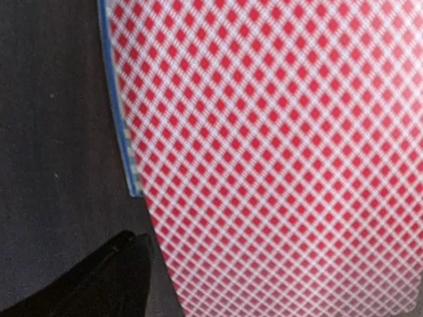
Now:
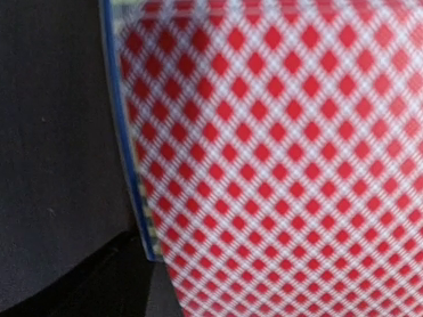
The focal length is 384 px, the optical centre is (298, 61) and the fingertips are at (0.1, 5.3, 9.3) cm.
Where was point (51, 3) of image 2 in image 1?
[60, 2]
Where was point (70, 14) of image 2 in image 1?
[75, 9]
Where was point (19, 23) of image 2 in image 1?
[35, 18]
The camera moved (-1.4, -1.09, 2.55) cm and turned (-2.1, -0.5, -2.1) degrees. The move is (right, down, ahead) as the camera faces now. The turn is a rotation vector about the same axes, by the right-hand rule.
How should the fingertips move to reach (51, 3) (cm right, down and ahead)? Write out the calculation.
In image 1: (60, 2)
Lens distortion: too large to triangulate
Estimated depth ~ 7.5 cm
Right of the camera ~ -5.7 cm
Down from the camera ~ -1.3 cm
Offset = (right, down, depth) - fingertips = (-5.7, -1.3, 7.5) - (0.1, 5.3, 9.3) = (-5.8, -6.6, -1.8) cm
Between the fingers? no
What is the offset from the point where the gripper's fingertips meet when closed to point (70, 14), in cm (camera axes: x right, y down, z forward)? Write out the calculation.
In image 1: (75, 9)
Lens distortion: too large to triangulate
Estimated depth ~ 7.6 cm
Right of the camera ~ -5.2 cm
Down from the camera ~ -1.1 cm
Offset = (right, down, depth) - fingertips = (-5.2, -1.1, 7.6) - (0.1, 5.3, 9.3) = (-5.3, -6.4, -1.7) cm
Between the fingers? no
